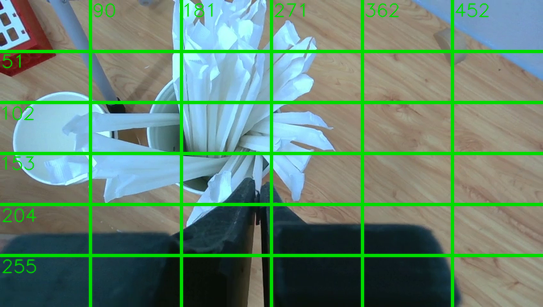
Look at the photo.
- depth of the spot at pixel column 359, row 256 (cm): 3.3
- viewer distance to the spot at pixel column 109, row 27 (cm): 37.5
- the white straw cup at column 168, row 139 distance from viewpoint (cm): 23.6
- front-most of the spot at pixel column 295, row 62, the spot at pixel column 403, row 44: spot at pixel column 295, row 62
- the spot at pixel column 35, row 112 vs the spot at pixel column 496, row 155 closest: spot at pixel column 35, row 112
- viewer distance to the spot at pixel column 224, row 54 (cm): 14.3
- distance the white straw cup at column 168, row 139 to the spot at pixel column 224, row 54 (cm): 11.9
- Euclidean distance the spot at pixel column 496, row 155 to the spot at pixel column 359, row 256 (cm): 46.8
